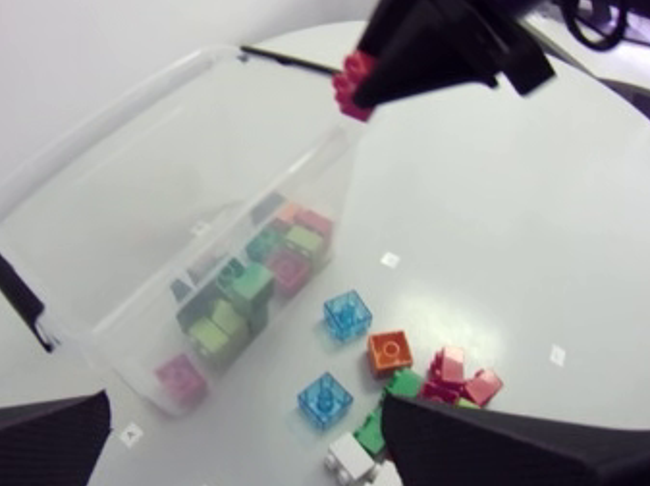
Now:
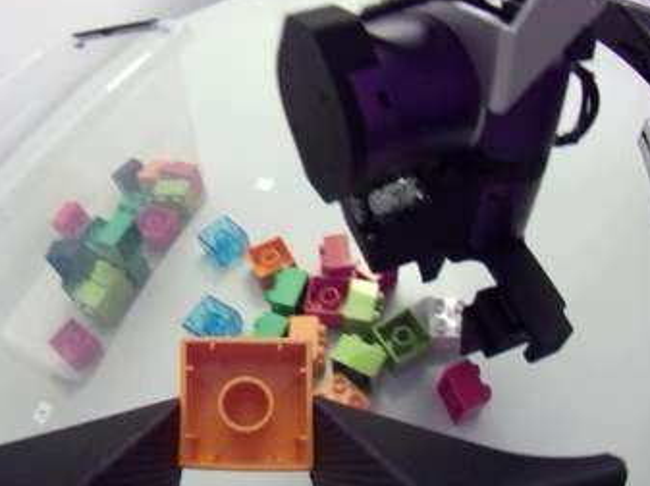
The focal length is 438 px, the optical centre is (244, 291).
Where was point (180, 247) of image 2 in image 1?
[301, 302]
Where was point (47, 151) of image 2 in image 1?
[239, 223]
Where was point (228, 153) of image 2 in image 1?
[359, 211]
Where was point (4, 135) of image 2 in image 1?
[147, 138]
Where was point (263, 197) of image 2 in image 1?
[386, 274]
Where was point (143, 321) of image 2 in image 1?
[252, 371]
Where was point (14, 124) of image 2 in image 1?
[159, 127]
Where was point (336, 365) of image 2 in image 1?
hidden
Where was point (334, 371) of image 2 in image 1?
hidden
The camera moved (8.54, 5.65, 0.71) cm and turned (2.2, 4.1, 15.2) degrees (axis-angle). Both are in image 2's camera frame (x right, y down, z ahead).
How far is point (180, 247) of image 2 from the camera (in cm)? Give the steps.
In image 1: (301, 302)
Lens distortion: small
With the camera's turn undone = (301, 302) rotated by (-2.2, -4.1, -15.2) degrees = (273, 307)
Shift in x = 273 - 180 = 93 px
Pixels from centre = 273 - 244 = 29 px
Depth = (focal length · move right - pixels from centre · move ahead) / shift = (438 · 8.54 - 29 · 0.71) / 93 = (3740.52 - 20.59) / 93 = 3719.93 / 93 = 40.0 cm
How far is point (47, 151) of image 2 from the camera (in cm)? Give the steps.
In image 1: (239, 223)
Lens distortion: too large to triangulate
Depth by eye ≈ 22.3 cm
